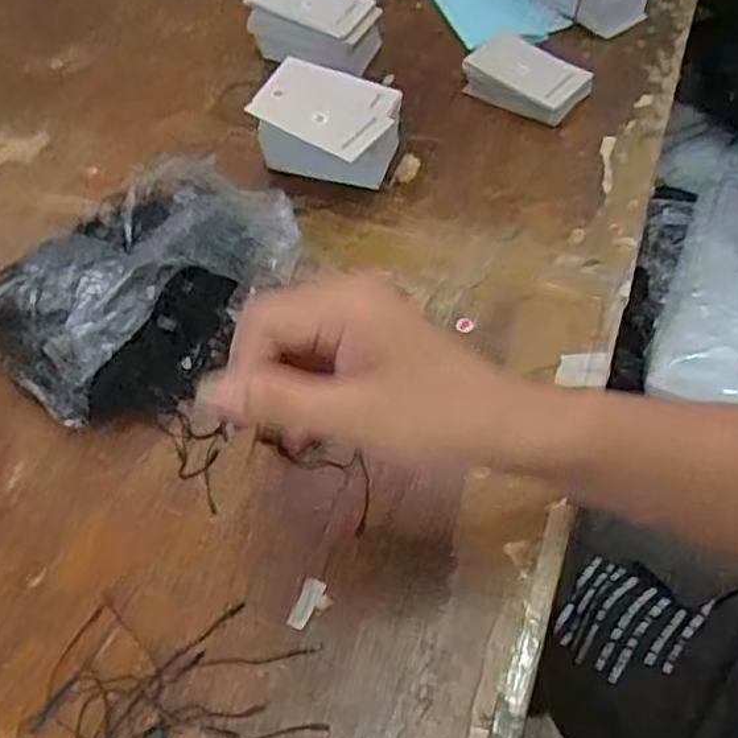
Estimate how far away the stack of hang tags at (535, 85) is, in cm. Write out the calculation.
Opposite edges: (468, 54), (574, 108)
True size ~ 8.9 cm
Apparent size = sqrt((574 - 468)**2 + (108 - 54)**2) = 119 px
Focal length ~ 780 px
Distance = focal length * true size / apparent size = 780 * 8.9 / 119 = 58.3 cm
